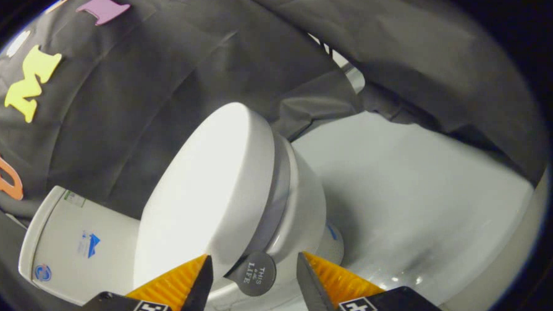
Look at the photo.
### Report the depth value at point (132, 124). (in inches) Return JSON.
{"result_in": 28.1}

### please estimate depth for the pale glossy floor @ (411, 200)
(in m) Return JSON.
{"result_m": 0.439}

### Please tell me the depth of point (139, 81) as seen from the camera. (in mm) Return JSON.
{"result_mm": 648}

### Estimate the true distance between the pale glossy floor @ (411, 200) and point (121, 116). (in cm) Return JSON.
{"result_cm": 112.3}

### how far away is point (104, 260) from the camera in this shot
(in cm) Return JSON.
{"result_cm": 26.1}

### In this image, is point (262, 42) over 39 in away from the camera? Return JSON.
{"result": false}

